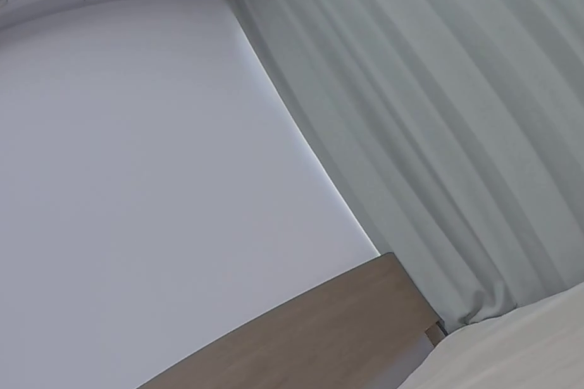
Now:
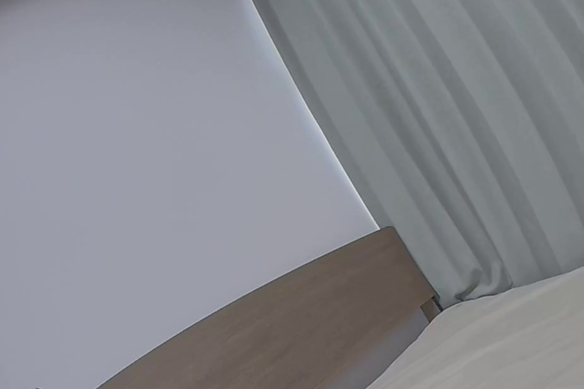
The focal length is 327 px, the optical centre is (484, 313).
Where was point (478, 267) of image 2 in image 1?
[481, 288]
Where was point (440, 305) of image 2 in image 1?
[445, 330]
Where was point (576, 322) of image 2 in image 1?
[578, 338]
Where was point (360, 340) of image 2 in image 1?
[361, 369]
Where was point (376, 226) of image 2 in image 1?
[376, 252]
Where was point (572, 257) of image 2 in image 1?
[576, 272]
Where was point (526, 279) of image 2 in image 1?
[530, 297]
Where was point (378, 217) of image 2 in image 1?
[378, 244]
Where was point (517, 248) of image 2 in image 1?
[519, 266]
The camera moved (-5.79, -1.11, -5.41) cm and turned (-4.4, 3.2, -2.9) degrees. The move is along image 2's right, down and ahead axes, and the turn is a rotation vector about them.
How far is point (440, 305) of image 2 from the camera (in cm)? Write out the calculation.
In image 1: (445, 330)
Lens distortion: small
Without the rotation = (445, 330) rotated by (4.4, -3.2, 2.9) degrees = (426, 302)
Shift in x = 426 - 440 = -14 px
Pixels from centre = 426 - 484 = -58 px
Depth = (focal length * move right - pixels from centre * move ahead) / shift = (327 * (-5.79) - (-58) * (-5.41)) / (-14) = (-1893.33 - 313.78) / (-14) = -2207.11 / (-14) = 157.7 cm
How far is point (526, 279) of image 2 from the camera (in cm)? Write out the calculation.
In image 1: (530, 297)
Lens distortion: small
Without the rotation = (530, 297) rotated by (4.4, -3.2, 2.9) degrees = (513, 274)
Shift in x = 513 - 526 = -13 px
Pixels from centre = 513 - 484 = 29 px
Depth = (focal length * move right - pixels from centre * move ahead) / shift = (327 * (-5.79) - 29 * (-5.41)) / (-13) = (-1893.33 - (-156.89)) / (-13) = -1736.44 / (-13) = 133.6 cm
